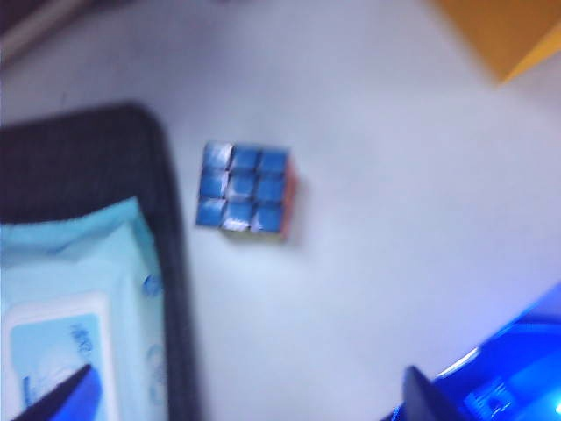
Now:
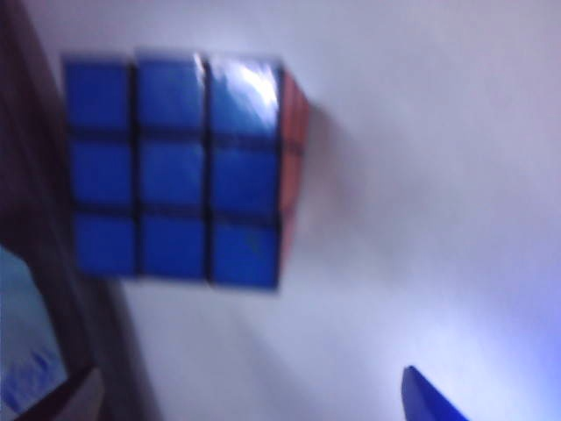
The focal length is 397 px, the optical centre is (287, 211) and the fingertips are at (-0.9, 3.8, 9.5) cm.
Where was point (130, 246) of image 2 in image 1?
[221, 212]
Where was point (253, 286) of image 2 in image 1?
[269, 232]
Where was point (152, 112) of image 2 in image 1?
[237, 163]
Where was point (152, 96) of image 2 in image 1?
[238, 157]
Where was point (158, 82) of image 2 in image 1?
[241, 153]
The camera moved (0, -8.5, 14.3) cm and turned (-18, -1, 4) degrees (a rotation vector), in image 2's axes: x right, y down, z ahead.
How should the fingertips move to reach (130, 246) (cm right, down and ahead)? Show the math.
Match in image 1: (221, 212)
Lens distortion: small
With the camera's turn undone = (221, 212) rotated by (18, 1, -4) degrees = (221, 88)
Parallax in y = 88 - 246 = -158 px
Pixels from centre = 88 - 211 = -123 px
Depth = (focal length * move down - pixels from centre * move ahead) / parallax = (397 * (-8.5) - (-123) * 14.3) / (-158) = (-3374.5 - (-1758.9)) / (-158) = -1615.6 / (-158) = 10.2 cm
Right of the camera = (x - centre x) * depth / focal length = (130 - 287) * 10.2 / 397 = -4.0 cm
Down from the camera = (y - centre y) * depth / focal length = (246 - 211) * 10.2 / 397 = 0.9 cm
From the fingertips = (right, down, depth) - fingertips = (-4.0, 0.9, 10.2) - (-0.9, 3.8, 9.5) = (-3.1, -2.9, 0.7) cm
Is that point where the fingertips would close? no
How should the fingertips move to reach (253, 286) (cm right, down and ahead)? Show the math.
Match in image 1: (269, 232)
Lens distortion: small
With the camera's turn undone = (269, 232) rotated by (18, 1, -4) degrees = (273, 106)
Parallax in y = 106 - 286 = -180 px
Pixels from centre = 106 - 211 = -105 px
Depth = (focal length * move down - pixels from centre * move ahead) / parallax = (397 * (-8.5) - (-105) * 14.3) / (-180) = (-3374.5 - (-1501.5)) / (-180) = -1873 / (-180) = 10.4 cm
Right of the camera = (x - centre x) * depth / focal length = (253 - 287) * 10.4 / 397 = -0.9 cm
Down from the camera = (y - centre y) * depth / focal length = (286 - 211) * 10.4 / 397 = 2.0 cm
From the fingertips = (right, down, depth) - fingertips = (-0.9, 2.0, 10.4) - (-0.9, 3.8, 9.5) = (0.0, -1.8, 0.9) cm
Is that point where the fingertips would close? no
